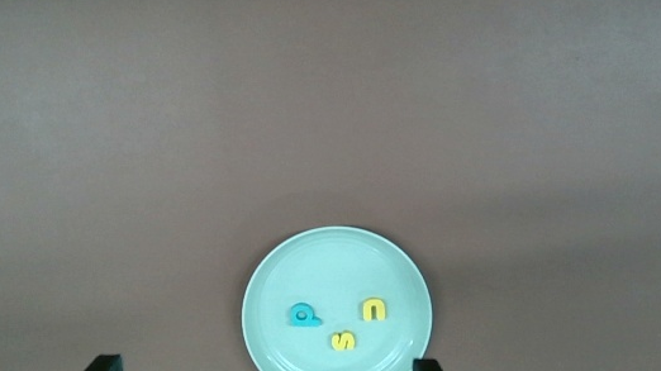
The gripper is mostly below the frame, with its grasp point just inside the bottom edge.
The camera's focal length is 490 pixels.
> aligned with the round mint-green plate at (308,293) within 0.04 meters? Write 1 for yes and 0 for no.
0
> How far ahead along the tool axis is the round mint-green plate from the TCP in meters? Leave out the unit.
0.355
